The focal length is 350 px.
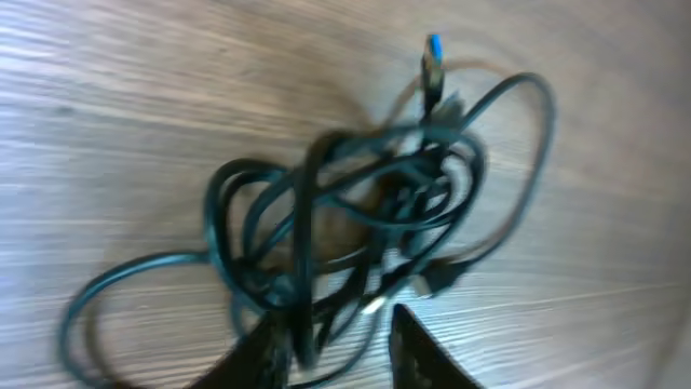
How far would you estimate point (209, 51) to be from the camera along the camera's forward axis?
147 millimetres

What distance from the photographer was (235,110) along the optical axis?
0.160 metres

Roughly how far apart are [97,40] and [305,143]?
9.3 centimetres

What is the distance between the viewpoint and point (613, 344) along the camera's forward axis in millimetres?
489

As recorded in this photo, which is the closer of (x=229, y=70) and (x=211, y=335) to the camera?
(x=229, y=70)

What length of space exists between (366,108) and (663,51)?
12.16 inches

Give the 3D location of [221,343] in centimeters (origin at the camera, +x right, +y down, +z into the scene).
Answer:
(-6.9, 8.2, 19.4)

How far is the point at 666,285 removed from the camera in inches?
20.23

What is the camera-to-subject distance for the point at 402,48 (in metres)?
0.189

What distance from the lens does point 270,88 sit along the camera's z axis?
164mm

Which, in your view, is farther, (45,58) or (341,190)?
(341,190)

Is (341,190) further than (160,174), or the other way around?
(341,190)

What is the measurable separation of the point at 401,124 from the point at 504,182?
0.367 feet

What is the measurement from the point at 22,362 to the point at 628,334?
2.196ft

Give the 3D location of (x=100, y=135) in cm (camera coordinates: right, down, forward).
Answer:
(-9.8, -2.4, 13.9)

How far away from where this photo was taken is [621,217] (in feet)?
1.229

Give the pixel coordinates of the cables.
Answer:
[356, 205]

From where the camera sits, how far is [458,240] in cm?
26.0
